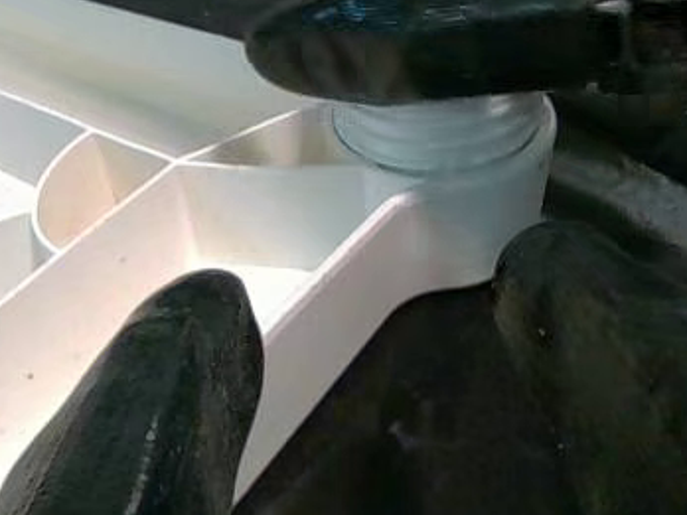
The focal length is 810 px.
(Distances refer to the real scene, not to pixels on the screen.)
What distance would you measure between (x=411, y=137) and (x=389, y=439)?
6.1 centimetres

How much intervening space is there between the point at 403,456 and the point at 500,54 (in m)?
0.081

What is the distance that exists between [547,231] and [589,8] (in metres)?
0.044

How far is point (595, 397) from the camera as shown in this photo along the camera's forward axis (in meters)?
0.079

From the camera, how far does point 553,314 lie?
8.8 cm

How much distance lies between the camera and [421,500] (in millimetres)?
156

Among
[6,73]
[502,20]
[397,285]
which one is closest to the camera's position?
[502,20]

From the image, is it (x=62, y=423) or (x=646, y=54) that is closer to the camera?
(x=62, y=423)

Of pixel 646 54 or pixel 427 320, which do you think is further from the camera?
pixel 427 320

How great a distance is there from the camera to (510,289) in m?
0.101

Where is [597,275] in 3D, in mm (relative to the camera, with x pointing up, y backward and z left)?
(-2, -84, -26)

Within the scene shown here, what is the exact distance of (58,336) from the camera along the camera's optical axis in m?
0.164

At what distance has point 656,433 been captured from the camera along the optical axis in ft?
0.224

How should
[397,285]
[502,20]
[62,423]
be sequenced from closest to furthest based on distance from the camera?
[62,423] → [502,20] → [397,285]

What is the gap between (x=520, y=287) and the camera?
97 mm

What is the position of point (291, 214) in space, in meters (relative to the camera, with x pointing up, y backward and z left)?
(0.010, -0.185, 0.012)

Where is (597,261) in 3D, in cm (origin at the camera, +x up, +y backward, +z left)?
(0.0, -8.7, -2.7)

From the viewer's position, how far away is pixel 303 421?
6.54 inches

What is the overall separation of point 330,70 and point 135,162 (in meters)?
0.072

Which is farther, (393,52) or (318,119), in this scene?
(318,119)

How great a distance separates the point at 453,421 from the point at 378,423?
0.050 feet

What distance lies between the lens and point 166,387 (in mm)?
70

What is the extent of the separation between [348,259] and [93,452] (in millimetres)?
94
